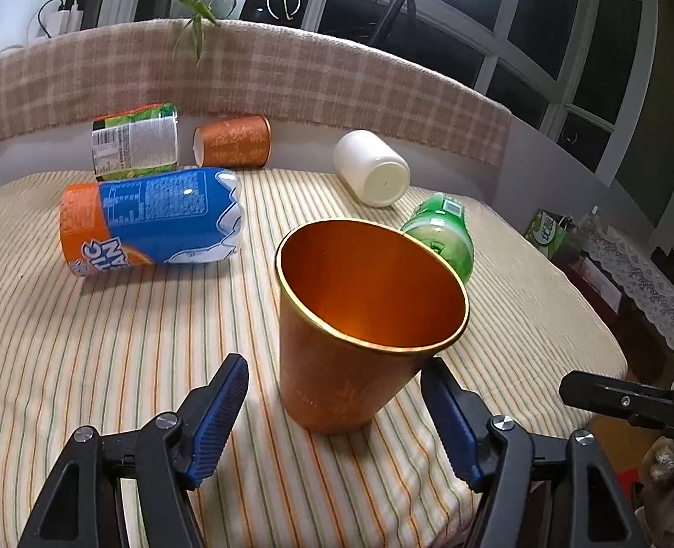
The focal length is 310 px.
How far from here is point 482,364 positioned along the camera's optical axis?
0.20m

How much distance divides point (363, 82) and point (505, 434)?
435mm

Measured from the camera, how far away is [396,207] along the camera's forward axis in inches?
14.77

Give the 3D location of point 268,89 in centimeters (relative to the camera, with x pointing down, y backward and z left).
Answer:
(-23.8, -33.6, 8.8)

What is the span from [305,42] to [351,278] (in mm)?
342

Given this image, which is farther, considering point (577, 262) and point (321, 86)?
point (577, 262)

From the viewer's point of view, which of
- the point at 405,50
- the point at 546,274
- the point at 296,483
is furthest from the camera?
the point at 405,50

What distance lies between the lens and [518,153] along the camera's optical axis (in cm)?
54.8

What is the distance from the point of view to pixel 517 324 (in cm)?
24.9

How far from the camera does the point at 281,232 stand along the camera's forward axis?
263 millimetres

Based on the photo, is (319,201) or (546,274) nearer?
(319,201)

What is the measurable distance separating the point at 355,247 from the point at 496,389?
0.15 meters

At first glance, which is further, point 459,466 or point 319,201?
point 319,201

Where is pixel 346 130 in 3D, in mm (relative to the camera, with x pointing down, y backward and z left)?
(-209, -413, -15)

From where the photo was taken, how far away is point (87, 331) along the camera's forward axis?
0.435 ft

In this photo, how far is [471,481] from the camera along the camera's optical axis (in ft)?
0.20

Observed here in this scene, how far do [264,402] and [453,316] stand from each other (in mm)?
98

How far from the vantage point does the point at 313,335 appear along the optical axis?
83 millimetres

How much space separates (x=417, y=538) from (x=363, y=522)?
0.094ft

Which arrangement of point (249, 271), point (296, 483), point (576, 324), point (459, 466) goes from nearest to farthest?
point (459, 466) < point (296, 483) < point (249, 271) < point (576, 324)

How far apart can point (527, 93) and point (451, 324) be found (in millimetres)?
1897

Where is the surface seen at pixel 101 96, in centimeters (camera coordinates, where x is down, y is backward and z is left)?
(-22.8, -24.8, 29.5)

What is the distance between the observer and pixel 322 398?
0.348 ft
